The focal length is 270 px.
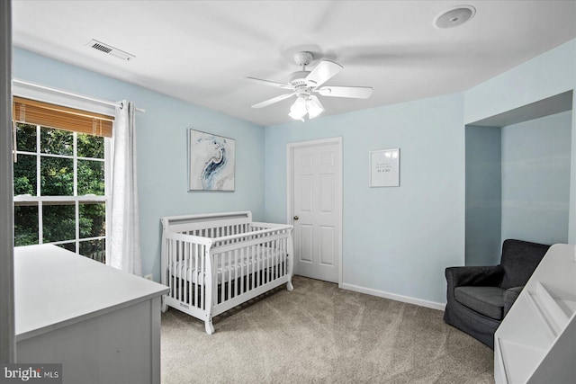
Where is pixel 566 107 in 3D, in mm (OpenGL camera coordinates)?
(2336, 709, -2273)

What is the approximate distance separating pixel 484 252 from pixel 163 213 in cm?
347

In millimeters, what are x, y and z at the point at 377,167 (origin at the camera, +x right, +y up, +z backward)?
(1087, 295, -3291)

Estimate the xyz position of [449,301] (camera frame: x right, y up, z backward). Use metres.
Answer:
(1.51, -1.02, -2.53)

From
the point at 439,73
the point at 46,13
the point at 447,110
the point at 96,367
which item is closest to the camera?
the point at 96,367

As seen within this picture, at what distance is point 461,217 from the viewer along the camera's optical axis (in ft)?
9.16

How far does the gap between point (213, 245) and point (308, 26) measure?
187cm

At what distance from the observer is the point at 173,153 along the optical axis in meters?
3.00

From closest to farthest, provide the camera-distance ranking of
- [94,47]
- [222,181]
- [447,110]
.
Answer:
[94,47]
[447,110]
[222,181]

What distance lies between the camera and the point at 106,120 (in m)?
2.46

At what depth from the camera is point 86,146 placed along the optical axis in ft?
7.91

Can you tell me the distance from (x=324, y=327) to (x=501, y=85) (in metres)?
2.66

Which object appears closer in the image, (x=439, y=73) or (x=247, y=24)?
(x=247, y=24)

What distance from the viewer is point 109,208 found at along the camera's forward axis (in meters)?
2.51

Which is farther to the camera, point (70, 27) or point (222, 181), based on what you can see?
point (222, 181)

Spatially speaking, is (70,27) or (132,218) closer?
(70,27)

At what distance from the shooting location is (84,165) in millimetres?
2393

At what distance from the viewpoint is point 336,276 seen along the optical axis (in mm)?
3729

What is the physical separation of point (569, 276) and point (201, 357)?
7.84 feet

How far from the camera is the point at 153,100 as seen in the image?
2.82 m

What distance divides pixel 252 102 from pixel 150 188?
4.80 feet

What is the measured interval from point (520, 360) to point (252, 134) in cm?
363

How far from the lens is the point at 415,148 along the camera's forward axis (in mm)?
3064
